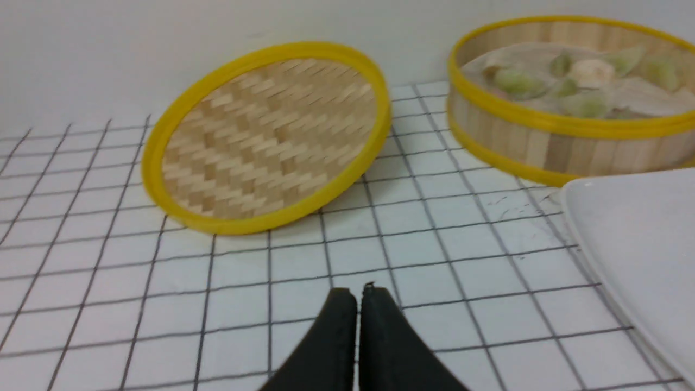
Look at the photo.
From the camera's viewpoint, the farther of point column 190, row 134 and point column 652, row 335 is point column 190, row 134.
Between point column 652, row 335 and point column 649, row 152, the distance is 17.9 cm.
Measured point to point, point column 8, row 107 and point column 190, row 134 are 23.3 cm apart.
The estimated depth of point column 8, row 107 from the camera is 56.3 cm.
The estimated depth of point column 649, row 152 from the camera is 41.6 cm.
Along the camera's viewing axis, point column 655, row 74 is 51.9 cm out.
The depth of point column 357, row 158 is 40.6 cm.
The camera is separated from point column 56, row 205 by 46.8 cm.
